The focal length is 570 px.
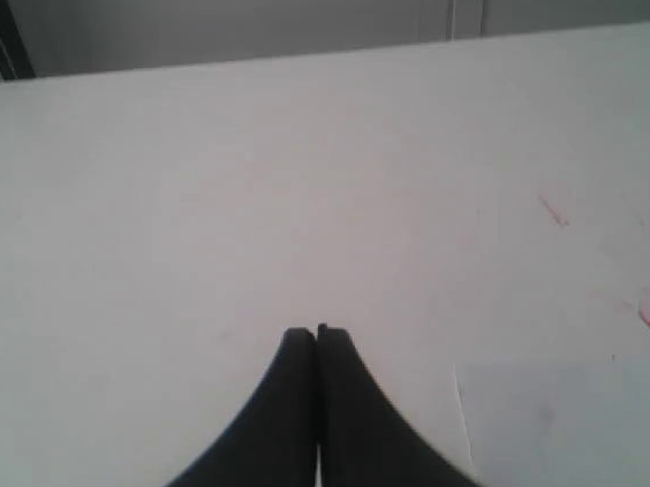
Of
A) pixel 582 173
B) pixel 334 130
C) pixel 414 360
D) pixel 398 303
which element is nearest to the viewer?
pixel 414 360

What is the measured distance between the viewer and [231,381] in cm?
31.3

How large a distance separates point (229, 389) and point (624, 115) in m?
0.437

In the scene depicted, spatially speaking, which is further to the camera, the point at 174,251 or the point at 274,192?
the point at 274,192

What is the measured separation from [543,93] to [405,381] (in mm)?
390

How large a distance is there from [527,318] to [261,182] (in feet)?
0.784

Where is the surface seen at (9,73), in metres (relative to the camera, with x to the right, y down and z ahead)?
(-0.490, -0.265, 0.865)

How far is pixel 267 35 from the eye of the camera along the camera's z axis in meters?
0.928

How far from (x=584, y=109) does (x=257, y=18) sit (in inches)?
22.33

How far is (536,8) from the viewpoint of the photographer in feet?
3.080

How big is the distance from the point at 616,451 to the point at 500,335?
0.262ft

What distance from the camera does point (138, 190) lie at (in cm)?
47.4

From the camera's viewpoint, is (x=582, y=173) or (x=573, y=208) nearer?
(x=573, y=208)

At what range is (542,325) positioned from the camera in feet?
1.101

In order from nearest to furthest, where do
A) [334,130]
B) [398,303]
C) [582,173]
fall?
[398,303] → [582,173] → [334,130]

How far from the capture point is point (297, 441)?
0.078 metres

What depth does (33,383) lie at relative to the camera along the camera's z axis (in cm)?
31.7

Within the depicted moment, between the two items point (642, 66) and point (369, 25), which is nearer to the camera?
point (642, 66)

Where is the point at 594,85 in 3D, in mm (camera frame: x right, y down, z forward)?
(271, -160, 581)

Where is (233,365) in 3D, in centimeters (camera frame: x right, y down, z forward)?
(-5.2, 6.9, 32.2)

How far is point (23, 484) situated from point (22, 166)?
33.9 centimetres

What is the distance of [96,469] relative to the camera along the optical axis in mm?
275

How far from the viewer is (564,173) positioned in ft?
1.501
